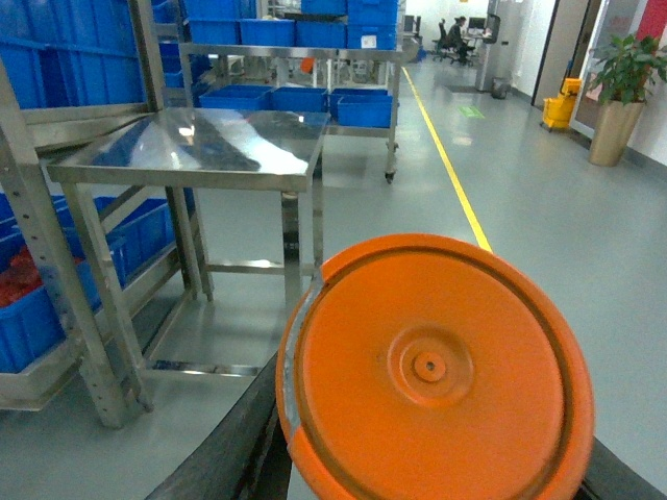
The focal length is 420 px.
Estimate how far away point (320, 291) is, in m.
0.069
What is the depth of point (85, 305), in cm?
101.0
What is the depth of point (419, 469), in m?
0.062
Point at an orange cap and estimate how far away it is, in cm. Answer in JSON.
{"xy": [434, 380], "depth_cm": 6.6}
